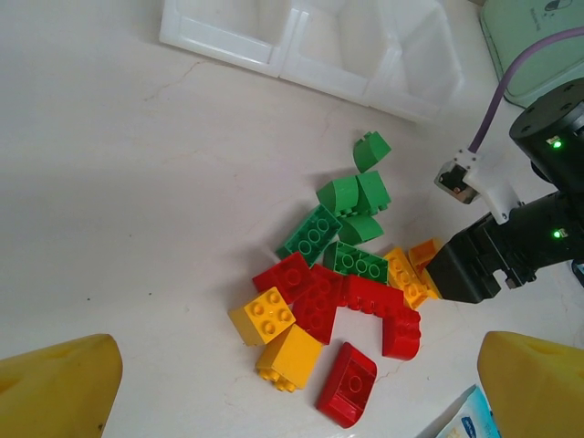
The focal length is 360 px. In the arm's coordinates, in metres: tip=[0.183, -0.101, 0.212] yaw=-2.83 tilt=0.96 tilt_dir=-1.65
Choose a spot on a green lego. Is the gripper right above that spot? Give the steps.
Green lego: pixel (319, 228)
Going straight down, the gripper lands at: (164, 366)
Gap right in the picture ~ 0.119 m
Gap up in the picture ~ 0.119 m
Picture right, in the arm's axes = (cos(yaw), sin(yaw)) = (cos(-2.83), sin(-2.83)) = (-0.952, -0.307)
Picture up, in the arm's axes = (-sin(yaw), cos(yaw)) = (0.307, -0.952)
Move = gap right * picture right + gap up * picture up = 0.119 * (-0.952, -0.307) + 0.119 * (0.307, -0.952) = (-0.077, -0.150) m
Goal = tip + move = (0.183, -0.101) + (-0.077, -0.150) = (0.106, -0.251) m
Distance to move = sqrt((-0.077)**2 + (-0.150)**2) = 0.169 m
Lined up (within 0.02 m)? 0.169 >= 0.02, so no
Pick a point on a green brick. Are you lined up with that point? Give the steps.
Green brick: pixel (371, 148)
Going straight down, the gripper lands at: (164, 366)
Gap right in the picture ~ 0.184 m
Gap up in the picture ~ 0.223 m
Picture right, in the arm's axes = (cos(yaw), sin(yaw)) = (cos(-2.83), sin(-2.83)) = (-0.952, -0.307)
Picture up, in the arm's axes = (-sin(yaw), cos(yaw)) = (0.307, -0.952)
Move = gap right * picture right + gap up * picture up = 0.184 * (-0.952, -0.307) + 0.223 * (0.307, -0.952) = (-0.107, -0.269) m
Goal = tip + move = (0.183, -0.101) + (-0.107, -0.269) = (0.076, -0.370) m
Distance to move = sqrt((-0.107)**2 + (-0.269)**2) = 0.289 m
Lined up (within 0.02 m)? 0.289 >= 0.02, so no
